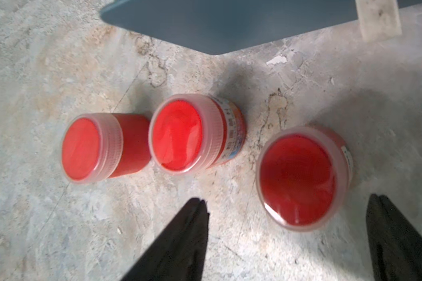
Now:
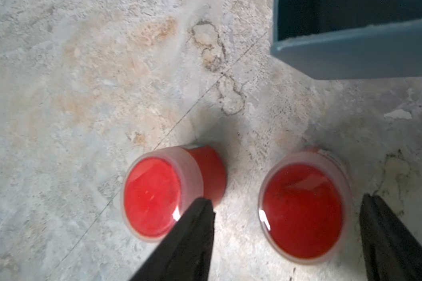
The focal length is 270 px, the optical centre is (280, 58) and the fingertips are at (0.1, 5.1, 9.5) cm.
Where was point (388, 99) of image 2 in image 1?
[269, 50]
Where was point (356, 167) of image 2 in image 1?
[248, 110]
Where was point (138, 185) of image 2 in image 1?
[70, 143]
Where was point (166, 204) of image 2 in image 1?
[89, 153]
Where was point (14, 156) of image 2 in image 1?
[5, 154]
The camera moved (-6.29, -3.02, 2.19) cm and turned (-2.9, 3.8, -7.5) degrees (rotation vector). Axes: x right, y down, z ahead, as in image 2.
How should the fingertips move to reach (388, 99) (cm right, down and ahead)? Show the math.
Match in image 1: (269, 50)
Lens distortion: small
Corrected for the turn = (269, 50) rotated by (2.9, -3.8, 7.5) degrees = (253, 34)
Shift in x = 253 - 388 = -135 px
Pixels from centre = 253 - 280 = -27 px
Depth = (focal length × move right - pixels from centre × move ahead) / shift = (270 × (-6.29) - (-27) × 2.19) / (-135) = (-1698.3 - (-59.13)) / (-135) = -1639.17 / (-135) = 12.1 cm
Right of the camera = (x - centre x) × depth / focal length = (388 - 280) × 12.1 / 270 = 4.8 cm
Down from the camera = (y - centre y) × depth / focal length = (99 - 58) × 12.1 / 270 = 1.8 cm
From the fingertips = (right, down, depth) - fingertips = (4.8, 1.8, 12.1) - (0.1, 5.1, 9.5) = (4.7, -3.3, 2.6) cm
Between the fingers? no
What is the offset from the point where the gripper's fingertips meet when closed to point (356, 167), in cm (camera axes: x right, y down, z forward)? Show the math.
Match in image 1: (248, 110)
Lens distortion: small
Corrected for the turn = (248, 110) rotated by (2.9, -3.8, 7.5) degrees = (224, 91)
Shift in x = 224 - 356 = -132 px
Pixels from centre = 224 - 280 = -56 px
Depth = (focal length × move right - pixels from centre × move ahead) / shift = (270 × (-6.29) - (-56) × 2.19) / (-132) = (-1698.3 - (-122.64)) / (-132) = -1575.66 / (-132) = 11.9 cm
Right of the camera ≈ 3.4 cm
Down from the camera ≈ 4.6 cm
From the fingertips = (right, down, depth) - fingertips = (3.4, 4.6, 11.9) - (0.1, 5.1, 9.5) = (3.3, -0.5, 2.4) cm
Between the fingers? no
